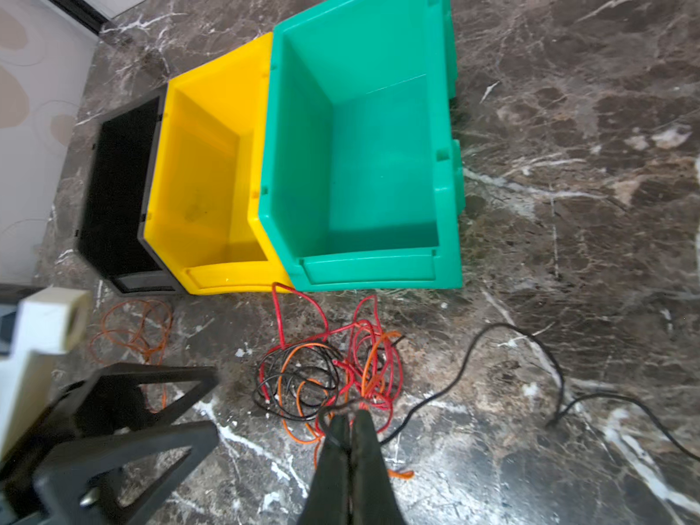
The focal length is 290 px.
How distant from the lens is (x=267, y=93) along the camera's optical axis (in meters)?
0.209

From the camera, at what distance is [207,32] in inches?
15.87

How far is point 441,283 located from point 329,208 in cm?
12.0

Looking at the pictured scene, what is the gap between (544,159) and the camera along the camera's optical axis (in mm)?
196

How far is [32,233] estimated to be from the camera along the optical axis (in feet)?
1.810

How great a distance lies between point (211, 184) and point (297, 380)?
19.3cm

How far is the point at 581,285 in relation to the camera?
0.577 ft

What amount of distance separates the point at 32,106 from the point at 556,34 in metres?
0.812

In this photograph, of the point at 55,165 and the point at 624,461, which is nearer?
the point at 624,461

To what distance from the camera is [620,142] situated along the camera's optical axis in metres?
0.179

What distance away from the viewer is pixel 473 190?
0.212m

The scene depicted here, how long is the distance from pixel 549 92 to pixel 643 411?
0.191 metres

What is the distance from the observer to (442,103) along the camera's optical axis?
0.490ft

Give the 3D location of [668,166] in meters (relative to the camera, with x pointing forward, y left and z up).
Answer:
(0.167, -0.184, 0.052)

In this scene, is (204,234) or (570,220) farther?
(204,234)

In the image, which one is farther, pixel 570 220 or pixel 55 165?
pixel 55 165

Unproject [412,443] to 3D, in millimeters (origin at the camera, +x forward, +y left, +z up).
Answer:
(202, -43, -116)
